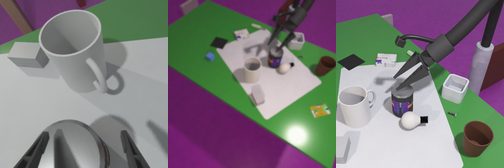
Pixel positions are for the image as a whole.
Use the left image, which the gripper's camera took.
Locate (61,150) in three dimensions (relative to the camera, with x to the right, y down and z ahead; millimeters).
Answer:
(-20, 61, 131)

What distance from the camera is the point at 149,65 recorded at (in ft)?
0.897

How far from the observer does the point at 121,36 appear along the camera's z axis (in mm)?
323

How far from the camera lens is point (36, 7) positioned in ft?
6.638

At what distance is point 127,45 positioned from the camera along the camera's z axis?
12.12 inches

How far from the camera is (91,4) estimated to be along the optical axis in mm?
1824

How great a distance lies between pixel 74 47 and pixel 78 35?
0.104 ft

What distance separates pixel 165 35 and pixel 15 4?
1.598 meters

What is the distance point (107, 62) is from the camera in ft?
0.975

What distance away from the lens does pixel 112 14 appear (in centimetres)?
36.3

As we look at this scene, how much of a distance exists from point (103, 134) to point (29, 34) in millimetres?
321

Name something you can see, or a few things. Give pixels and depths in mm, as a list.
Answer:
- mug (73, 40): 266 mm
- block (27, 55): 303 mm
- can (74, 147): 130 mm

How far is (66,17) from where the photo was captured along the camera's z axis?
8.86 inches

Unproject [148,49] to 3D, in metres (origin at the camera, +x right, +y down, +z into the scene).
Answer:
(0.138, -0.073, 0.291)

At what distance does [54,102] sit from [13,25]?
6.685ft
